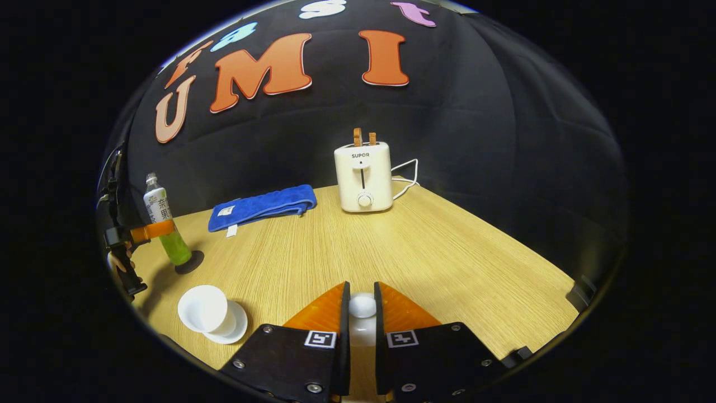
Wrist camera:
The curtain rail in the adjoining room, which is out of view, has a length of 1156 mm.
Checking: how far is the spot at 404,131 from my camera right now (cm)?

Approximately 58.8 centimetres

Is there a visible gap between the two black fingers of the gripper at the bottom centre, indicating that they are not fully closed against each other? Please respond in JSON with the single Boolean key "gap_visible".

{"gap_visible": true}

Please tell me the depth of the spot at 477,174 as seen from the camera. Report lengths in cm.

Approximately 57.7 centimetres

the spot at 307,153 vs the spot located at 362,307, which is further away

The spot at 307,153

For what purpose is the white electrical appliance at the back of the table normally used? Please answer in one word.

Toasting

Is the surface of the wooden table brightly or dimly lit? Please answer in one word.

Brightly

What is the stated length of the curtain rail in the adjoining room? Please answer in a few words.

1156 mm

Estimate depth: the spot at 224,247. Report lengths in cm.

Approximately 32.3 centimetres

